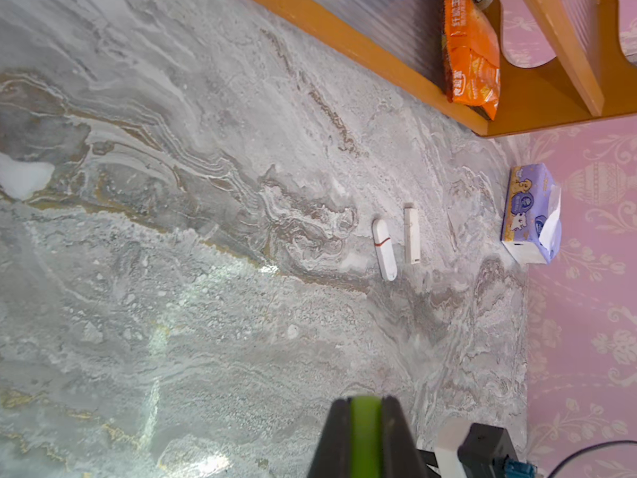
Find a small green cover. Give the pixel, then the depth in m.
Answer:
(366,443), 0.087 m

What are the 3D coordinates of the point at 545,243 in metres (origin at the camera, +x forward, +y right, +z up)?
(0.526, 0.362, -0.007)

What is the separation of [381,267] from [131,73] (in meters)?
0.240

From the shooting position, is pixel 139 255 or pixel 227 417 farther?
pixel 227 417

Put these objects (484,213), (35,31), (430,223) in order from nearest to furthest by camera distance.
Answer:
(35,31) < (430,223) < (484,213)

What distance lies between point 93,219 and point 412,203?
0.286 metres

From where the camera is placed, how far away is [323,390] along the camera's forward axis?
0.300 m

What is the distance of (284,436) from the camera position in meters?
0.275

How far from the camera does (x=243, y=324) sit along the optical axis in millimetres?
250

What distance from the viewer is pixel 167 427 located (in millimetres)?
221

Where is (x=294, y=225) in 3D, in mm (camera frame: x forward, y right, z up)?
(276, -16, 10)

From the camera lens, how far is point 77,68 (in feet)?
0.609

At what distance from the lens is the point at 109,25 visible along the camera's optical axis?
194mm

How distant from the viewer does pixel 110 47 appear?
19.4 centimetres

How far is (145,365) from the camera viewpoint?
0.213 meters

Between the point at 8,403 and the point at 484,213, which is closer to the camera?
the point at 8,403

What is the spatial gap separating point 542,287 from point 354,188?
1.928 feet

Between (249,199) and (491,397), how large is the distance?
49.1 centimetres
